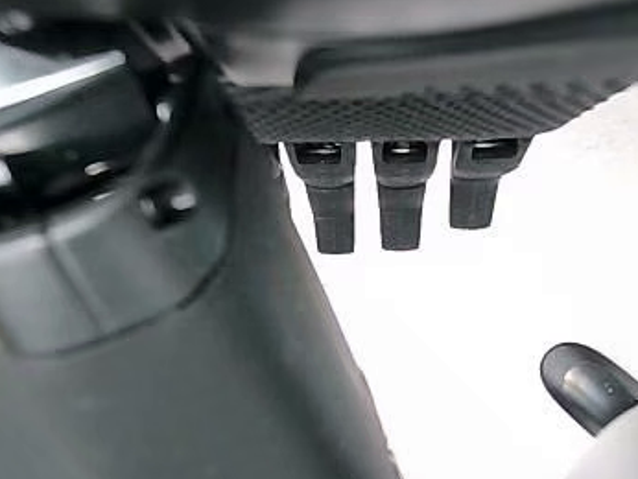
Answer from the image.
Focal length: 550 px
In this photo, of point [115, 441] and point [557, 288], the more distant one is point [557, 288].
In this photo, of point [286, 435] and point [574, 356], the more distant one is point [574, 356].
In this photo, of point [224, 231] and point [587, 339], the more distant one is point [587, 339].
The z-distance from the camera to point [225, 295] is 6 cm.
